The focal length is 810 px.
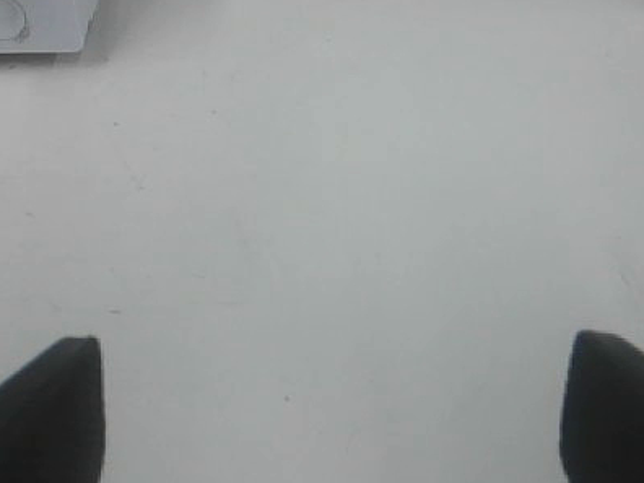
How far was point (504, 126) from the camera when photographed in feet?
1.65

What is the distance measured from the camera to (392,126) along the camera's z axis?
1.634ft

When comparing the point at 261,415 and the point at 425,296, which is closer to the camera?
the point at 261,415

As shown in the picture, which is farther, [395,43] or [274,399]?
[395,43]

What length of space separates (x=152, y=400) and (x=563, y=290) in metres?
0.22

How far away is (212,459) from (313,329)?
0.260ft

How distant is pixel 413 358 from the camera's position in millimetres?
404

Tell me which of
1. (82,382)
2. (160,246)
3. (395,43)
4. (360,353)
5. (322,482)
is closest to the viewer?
(82,382)

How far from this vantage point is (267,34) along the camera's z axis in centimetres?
54.4

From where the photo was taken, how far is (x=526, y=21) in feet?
1.85

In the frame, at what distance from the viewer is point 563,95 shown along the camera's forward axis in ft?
1.71

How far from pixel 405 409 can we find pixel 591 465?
0.28 meters

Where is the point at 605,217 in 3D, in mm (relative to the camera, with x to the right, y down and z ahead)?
(162, -14, 462)

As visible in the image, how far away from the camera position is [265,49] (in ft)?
1.75

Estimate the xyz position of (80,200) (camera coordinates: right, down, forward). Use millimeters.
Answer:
(-134, -23, 454)

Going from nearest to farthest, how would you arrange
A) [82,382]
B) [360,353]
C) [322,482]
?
[82,382]
[322,482]
[360,353]

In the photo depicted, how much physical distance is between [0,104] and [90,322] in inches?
6.65

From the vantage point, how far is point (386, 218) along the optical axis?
1.491 feet

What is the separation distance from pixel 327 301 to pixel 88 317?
11.9 centimetres

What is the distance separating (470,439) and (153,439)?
144mm

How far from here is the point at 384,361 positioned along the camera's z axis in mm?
402

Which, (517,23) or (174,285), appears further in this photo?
(517,23)

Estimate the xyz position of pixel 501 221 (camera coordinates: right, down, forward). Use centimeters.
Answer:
(10.1, -1.1, 45.7)
